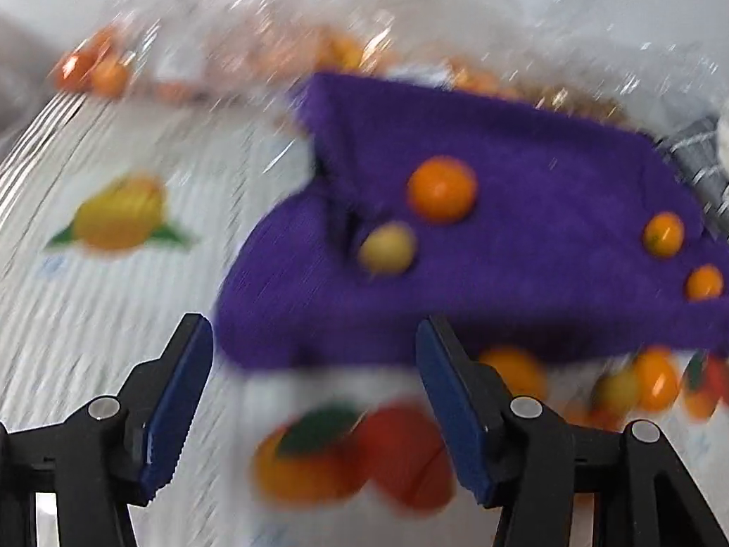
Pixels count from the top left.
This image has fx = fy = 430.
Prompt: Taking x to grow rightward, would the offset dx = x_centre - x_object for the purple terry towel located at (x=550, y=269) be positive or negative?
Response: Negative

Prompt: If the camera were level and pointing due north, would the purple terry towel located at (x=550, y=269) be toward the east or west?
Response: East

